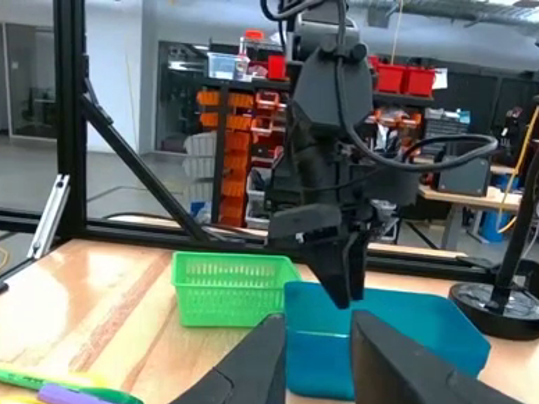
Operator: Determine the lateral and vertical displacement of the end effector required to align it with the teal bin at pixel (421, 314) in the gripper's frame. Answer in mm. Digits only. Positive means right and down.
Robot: (+154, +180)
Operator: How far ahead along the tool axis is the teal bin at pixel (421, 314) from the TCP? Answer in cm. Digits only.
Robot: 34.0
